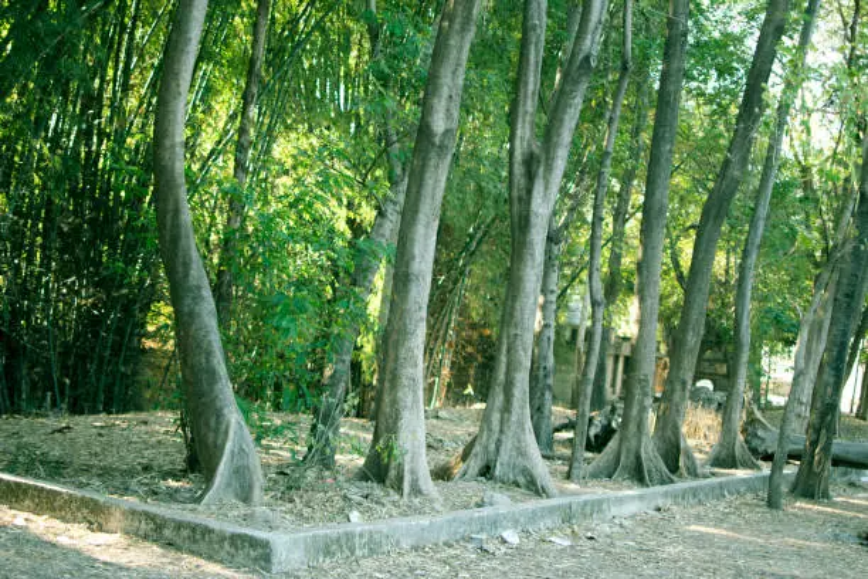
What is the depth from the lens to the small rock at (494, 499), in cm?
845.3
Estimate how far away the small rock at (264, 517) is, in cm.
666.0
